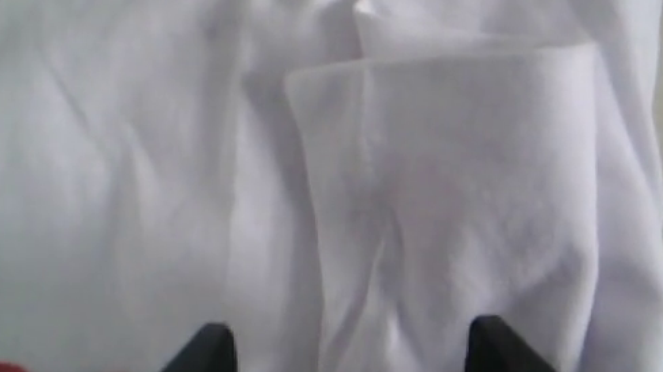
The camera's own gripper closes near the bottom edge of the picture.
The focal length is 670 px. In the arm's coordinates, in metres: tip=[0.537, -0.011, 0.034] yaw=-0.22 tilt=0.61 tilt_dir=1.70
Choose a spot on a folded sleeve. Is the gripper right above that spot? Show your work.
Folded sleeve: pixel (462, 163)
Where the gripper would land: (371, 362)
Gap right in the picture ≈ 0.020 m
Gap up in the picture ≈ 0.043 m
Picture right, in the arm's axes = (cos(yaw), sin(yaw)) = (cos(-0.22), sin(-0.22)) = (0.976, -0.218)
Picture up, in the arm's axes = (-sin(yaw), cos(yaw)) = (0.218, 0.976)
Move = gap right × picture right + gap up × picture up = 0.020 × (0.976, -0.218) + 0.043 × (0.218, 0.976) = (0.029, 0.038) m
Target = tip + move = (0.537, -0.011) + (0.029, 0.038) = (0.566, 0.027) m
Length of the move = √(0.029² + 0.038²) = 0.048 m
Lined up (within 0.02 m)? 0.048 ≥ 0.02, so no
